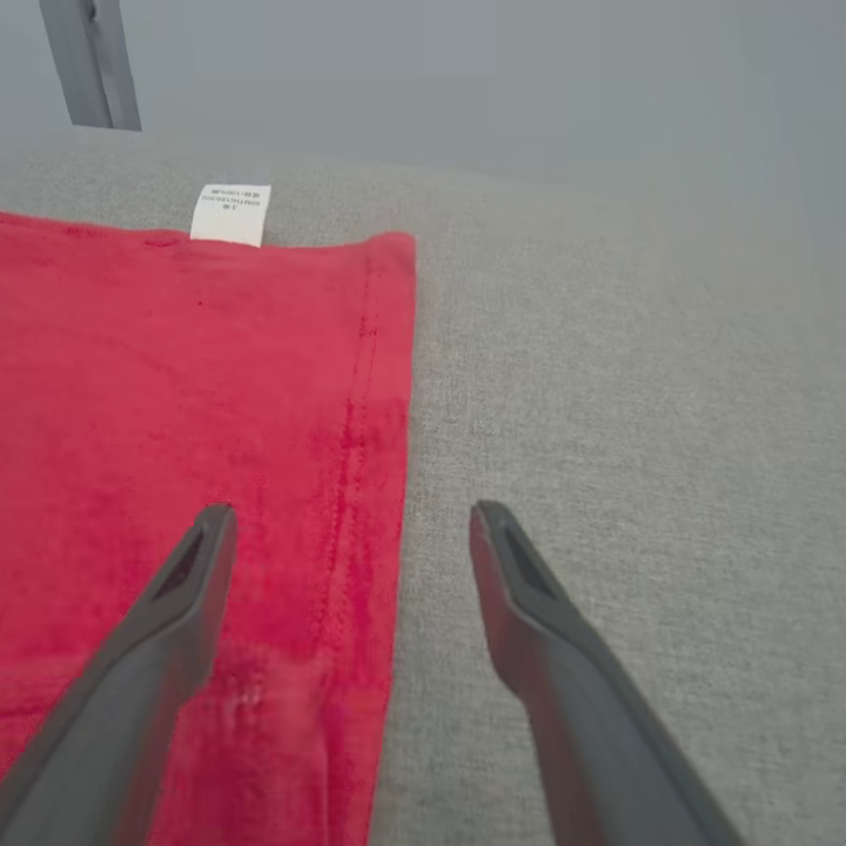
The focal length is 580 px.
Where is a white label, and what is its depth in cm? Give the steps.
Pixel: (232, 203)
Opposite edges: (195, 208), (264, 216)
Size in the image = sqrt((264 - 195)**2 + (216 - 208)**2) = 69 px
Real size ~ 2.5 cm
Distance from the camera = focal length * real size / size in the image = 580 * 2.5 / 69 = 21.0 cm
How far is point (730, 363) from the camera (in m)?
0.202
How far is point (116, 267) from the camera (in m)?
0.201
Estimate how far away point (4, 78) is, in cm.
55.6
